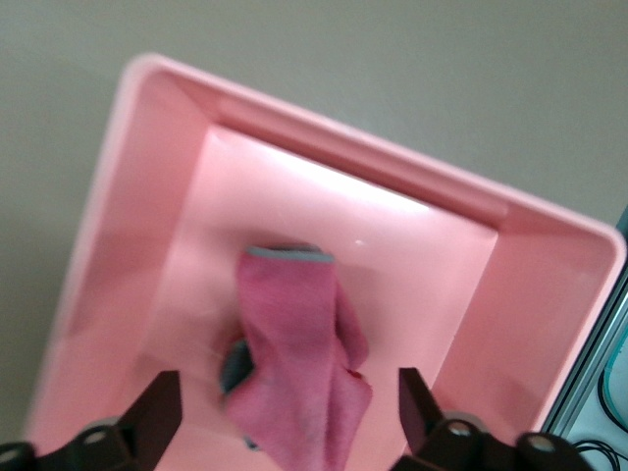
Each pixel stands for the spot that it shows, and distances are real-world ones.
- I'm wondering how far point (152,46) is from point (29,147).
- About 0.116 m.
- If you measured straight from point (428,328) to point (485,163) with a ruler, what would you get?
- About 0.129 m.
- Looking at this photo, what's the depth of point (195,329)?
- About 0.286 m.
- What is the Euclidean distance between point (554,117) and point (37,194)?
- About 0.379 m.
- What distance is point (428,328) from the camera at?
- About 0.289 m.
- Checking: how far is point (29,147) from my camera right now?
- About 0.272 m.
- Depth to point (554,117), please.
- About 0.268 m.
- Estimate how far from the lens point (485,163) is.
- About 0.273 m.
